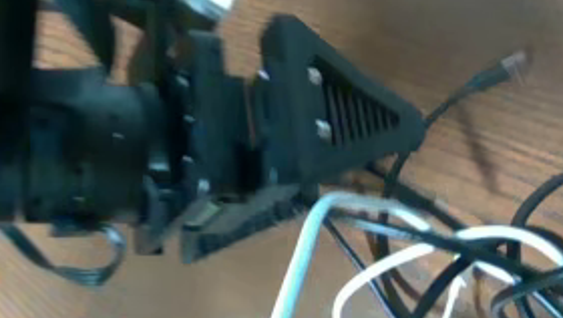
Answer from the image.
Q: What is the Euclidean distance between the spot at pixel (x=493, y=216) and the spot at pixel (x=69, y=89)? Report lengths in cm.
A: Somewhere around 24.0 centimeters.
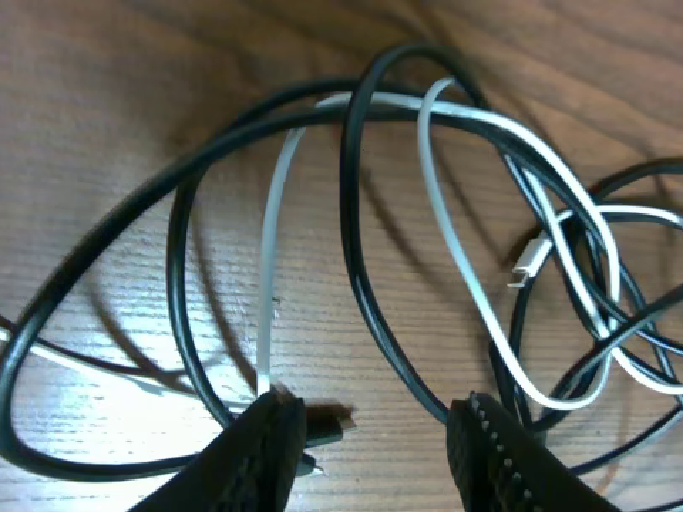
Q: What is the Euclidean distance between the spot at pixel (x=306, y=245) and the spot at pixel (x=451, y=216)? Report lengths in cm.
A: Somewhere around 5.8 centimeters.
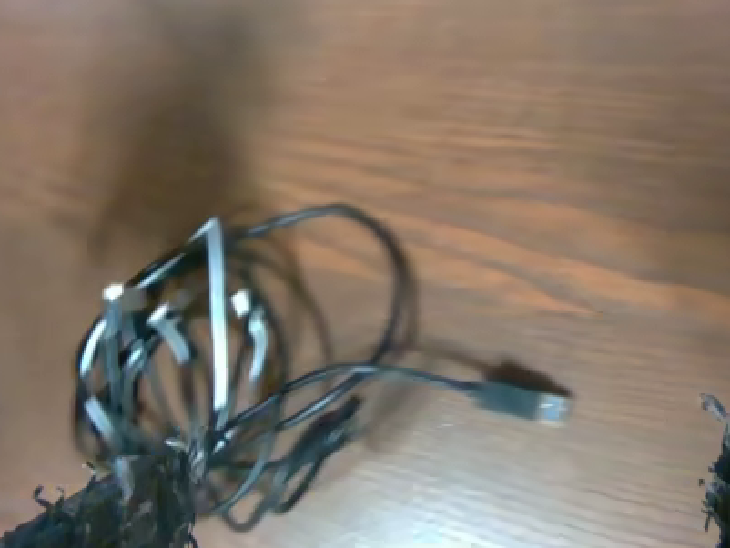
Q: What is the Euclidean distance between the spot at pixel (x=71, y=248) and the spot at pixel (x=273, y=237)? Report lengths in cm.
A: Somewhere around 15.8 centimeters.
